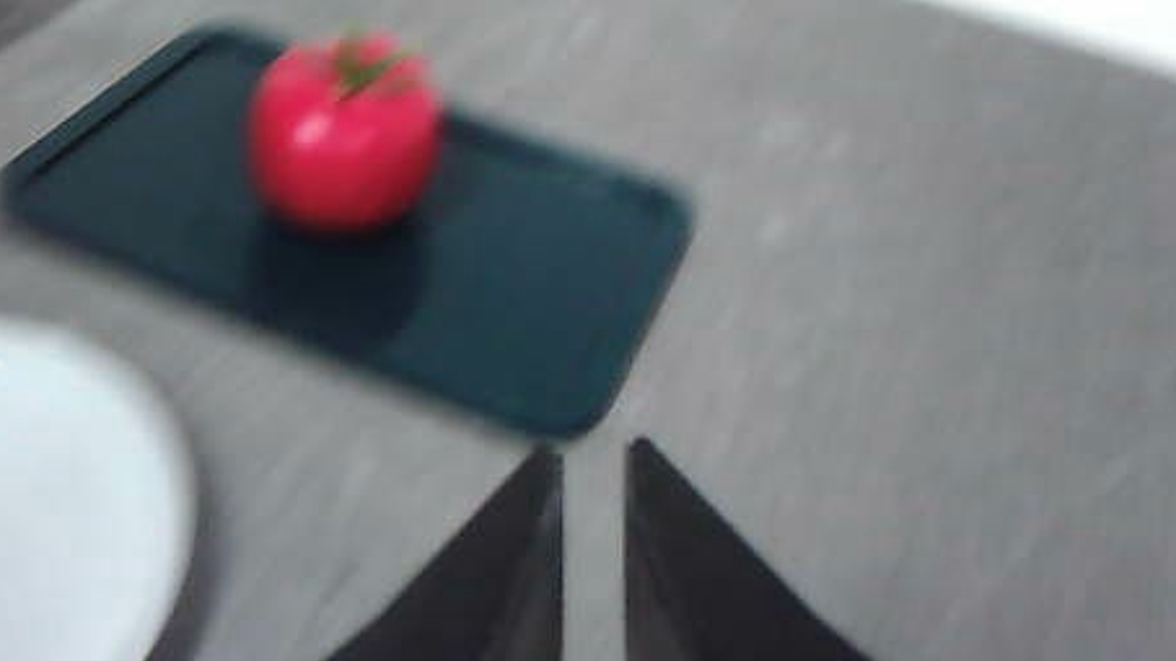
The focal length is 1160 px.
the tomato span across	75mm
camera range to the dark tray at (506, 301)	475mm
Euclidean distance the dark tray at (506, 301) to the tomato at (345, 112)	99mm
